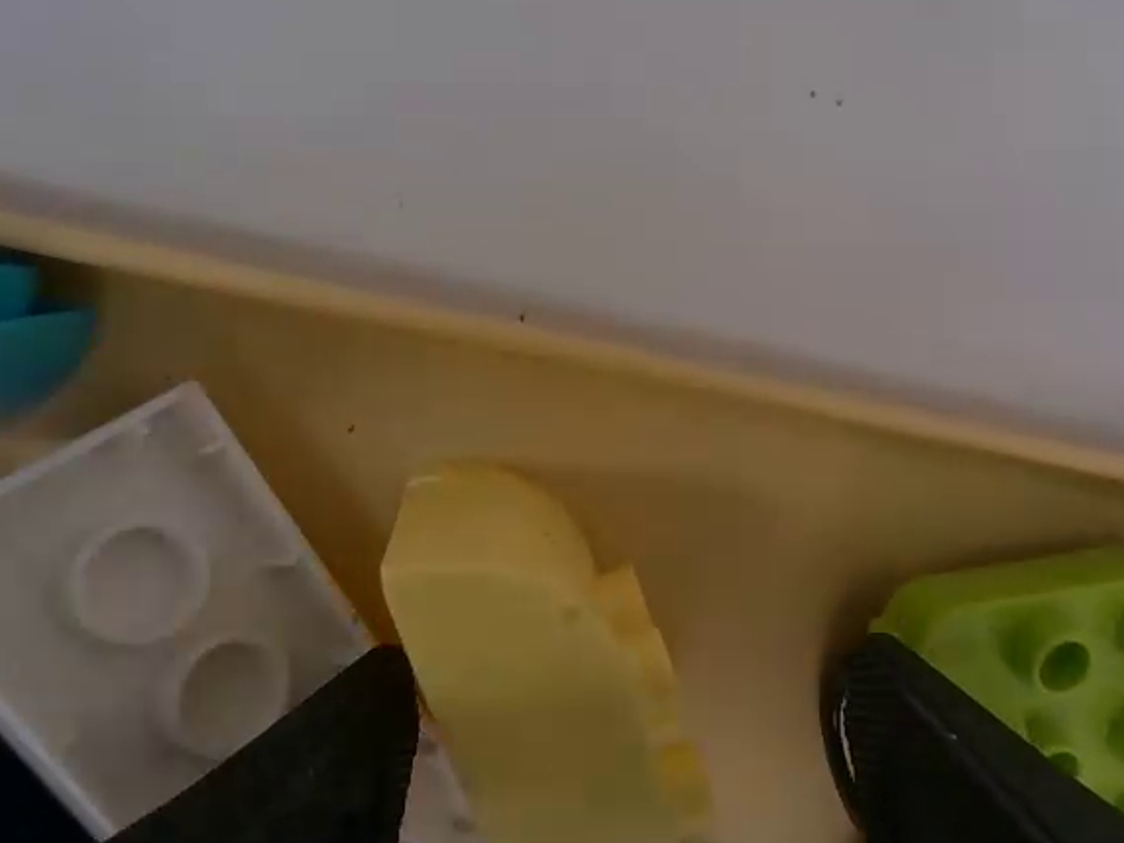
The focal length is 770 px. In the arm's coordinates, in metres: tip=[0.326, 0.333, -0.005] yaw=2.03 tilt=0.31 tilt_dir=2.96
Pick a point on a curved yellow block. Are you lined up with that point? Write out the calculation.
Curved yellow block: at (539, 694)
Where the gripper would land: (635, 682)
Offset right in the picture ≈ -0.013 m
Offset up in the picture ≈ 0.007 m
Picture right, in the arm's axes = (cos(yaw), sin(yaw)) = (cos(2.03), sin(2.03)) = (-0.443, 0.896)
Picture up, in the arm's axes = (-sin(yaw), cos(yaw)) = (-0.896, -0.443)
Move = offset right × picture right + offset up × picture up = -0.013 × (-0.443, 0.896) + 0.007 × (-0.896, -0.443) = (-0.001, -0.015) m
Target = tip + move = (0.326, 0.333) + (-0.001, -0.015) = (0.325, 0.318) m
Distance to move = √((-0.001)² + (-0.015)²) = 0.015 m
Lined up (within 0.02 m)? 0.015 < 0.02, so yes
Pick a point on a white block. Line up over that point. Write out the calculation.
White block: at (193, 604)
Where the gripper would land: (635, 682)
Offset right in the picture ≈ -0.051 m
Offset up in the picture ≈ 0.013 m
Picture right, in the arm's axes = (cos(yaw), sin(yaw)) = (cos(2.03), sin(2.03)) = (-0.443, 0.896)
Picture up, in the arm's axes = (-sin(yaw), cos(yaw)) = (-0.896, -0.443)
Move = offset right × picture right + offset up × picture up = -0.051 × (-0.443, 0.896) + 0.013 × (-0.896, -0.443) = (0.011, -0.051) m
Target = tip + move = (0.326, 0.333) + (0.011, -0.051) = (0.337, 0.282) m
Distance to move = √(0.011² + (-0.051)²) = 0.052 m
Lined up before the move (within 0.02 m)? 0.052 ≥ 0.02, so no
